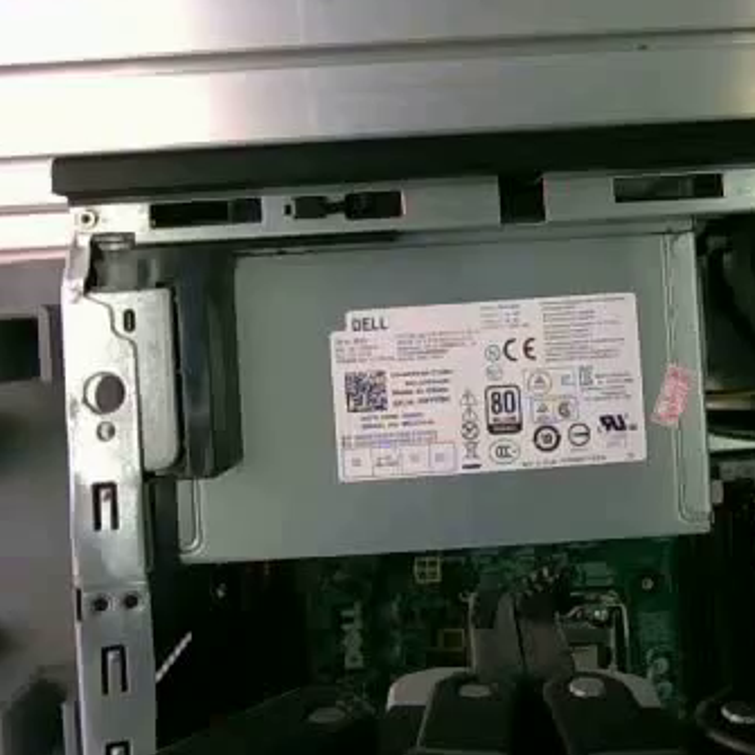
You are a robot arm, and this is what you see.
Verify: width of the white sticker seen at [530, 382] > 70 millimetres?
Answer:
no
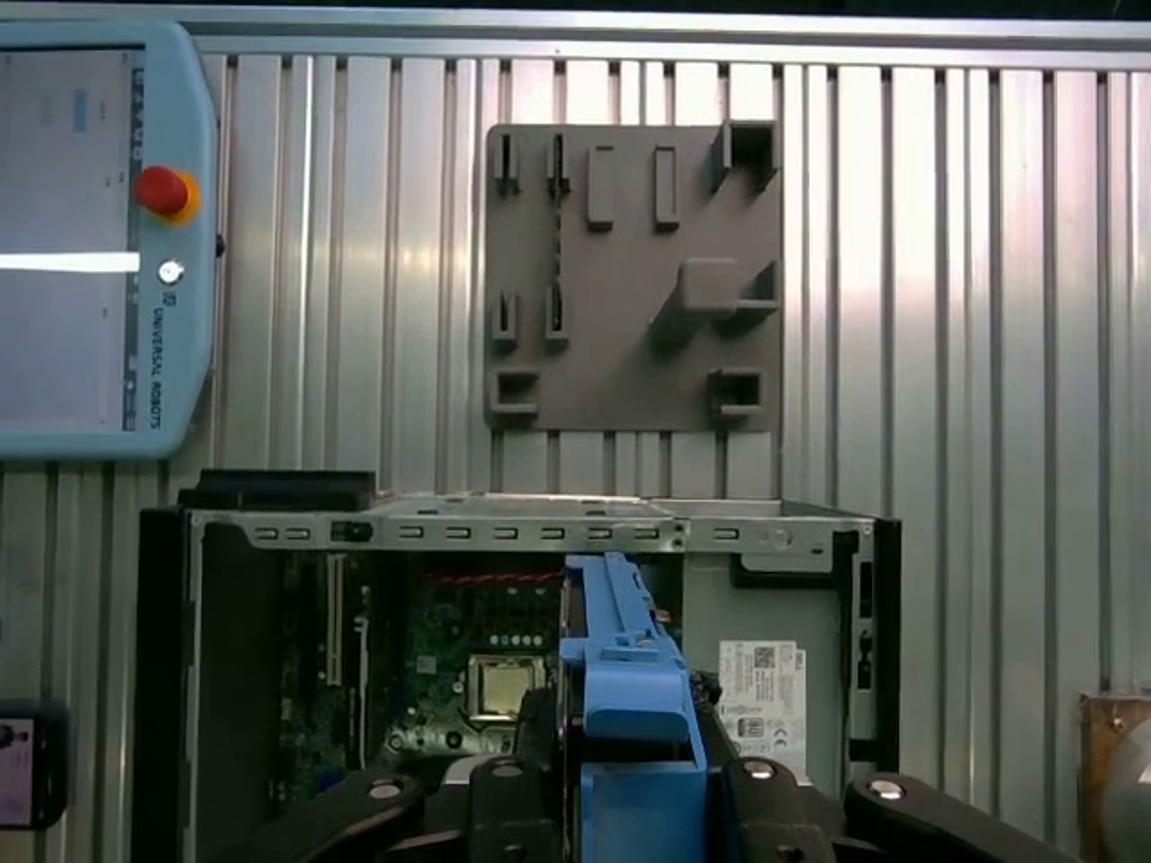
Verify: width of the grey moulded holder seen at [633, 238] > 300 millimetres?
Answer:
no
